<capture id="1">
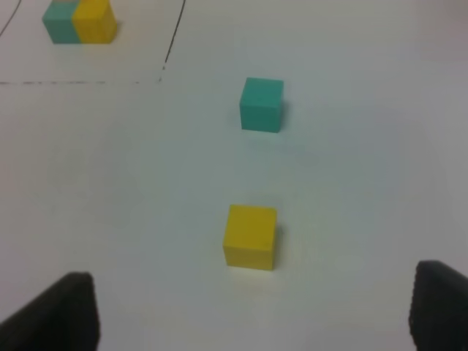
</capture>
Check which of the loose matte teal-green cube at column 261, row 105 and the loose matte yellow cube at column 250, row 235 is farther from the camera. the loose matte teal-green cube
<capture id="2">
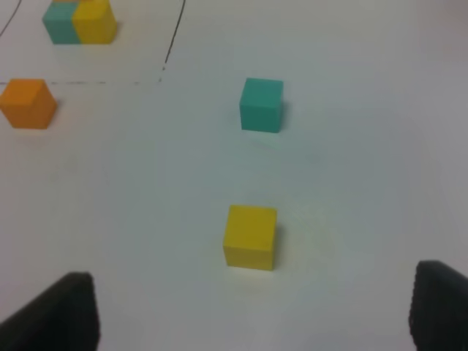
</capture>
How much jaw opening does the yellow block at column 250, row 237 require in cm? about 3.7 centimeters
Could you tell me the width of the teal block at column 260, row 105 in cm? about 4.0 centimeters
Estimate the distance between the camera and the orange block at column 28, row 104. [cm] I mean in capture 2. about 43.4 centimeters
